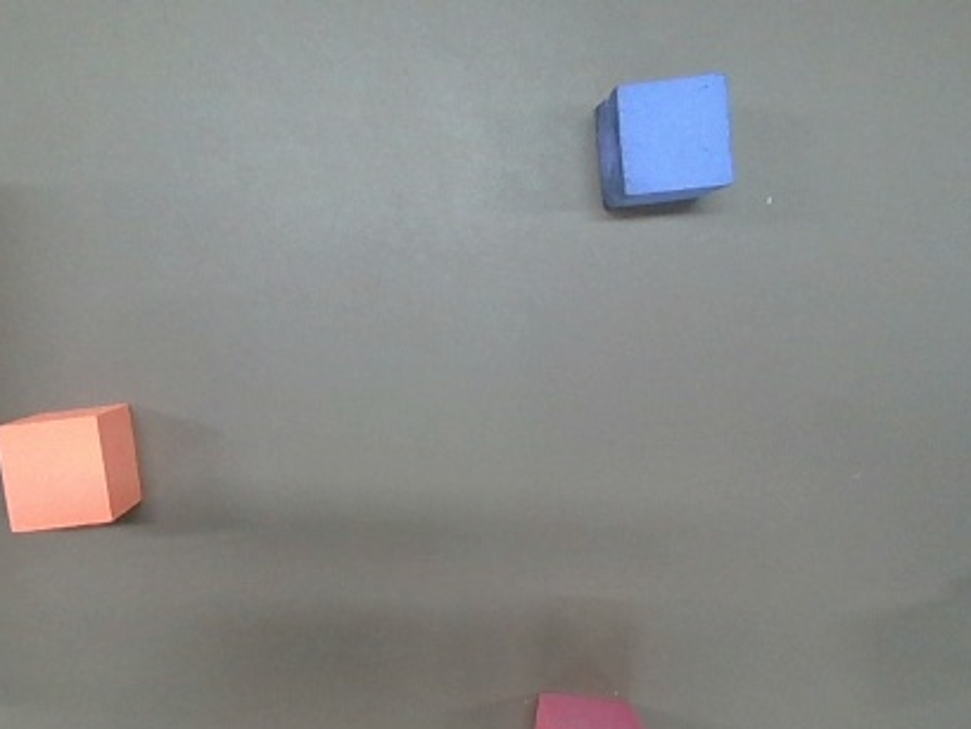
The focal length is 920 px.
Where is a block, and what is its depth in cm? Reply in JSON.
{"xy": [72, 459], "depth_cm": 52.0}
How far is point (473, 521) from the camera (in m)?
0.58
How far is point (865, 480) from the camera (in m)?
0.57
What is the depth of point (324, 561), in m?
0.59
